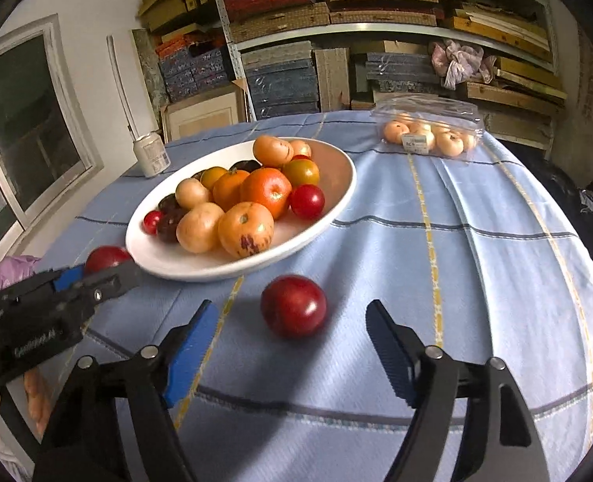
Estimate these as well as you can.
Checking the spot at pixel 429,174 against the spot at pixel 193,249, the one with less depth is the spot at pixel 193,249.
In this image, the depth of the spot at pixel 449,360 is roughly 6 centimeters.
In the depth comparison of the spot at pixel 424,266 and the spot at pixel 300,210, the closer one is the spot at pixel 424,266.
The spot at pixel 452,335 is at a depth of 12 centimeters.
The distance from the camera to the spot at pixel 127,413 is 11 centimeters.
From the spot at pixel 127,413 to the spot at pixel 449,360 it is 20 centimeters.
